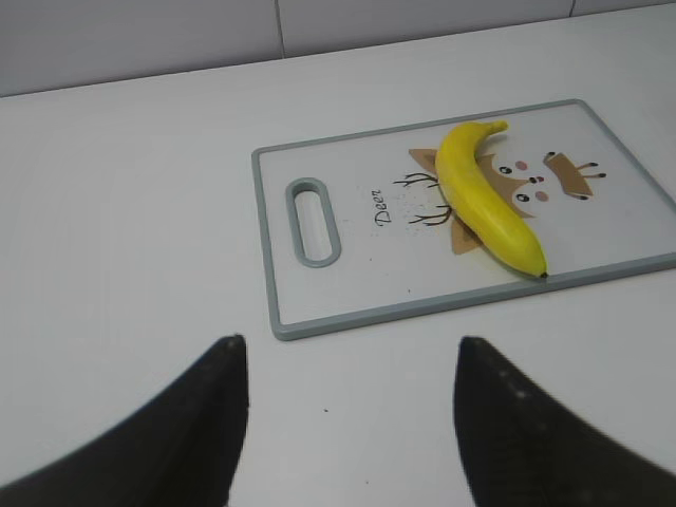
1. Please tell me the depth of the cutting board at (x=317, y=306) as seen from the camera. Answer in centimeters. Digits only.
40.9
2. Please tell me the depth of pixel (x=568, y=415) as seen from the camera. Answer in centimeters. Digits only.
8.6
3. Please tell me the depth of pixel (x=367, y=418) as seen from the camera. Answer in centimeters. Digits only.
35.4
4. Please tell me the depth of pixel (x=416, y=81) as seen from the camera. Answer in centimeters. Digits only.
62.5
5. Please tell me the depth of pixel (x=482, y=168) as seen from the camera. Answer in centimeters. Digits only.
50.5
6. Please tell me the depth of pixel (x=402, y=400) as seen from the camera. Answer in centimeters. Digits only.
36.1
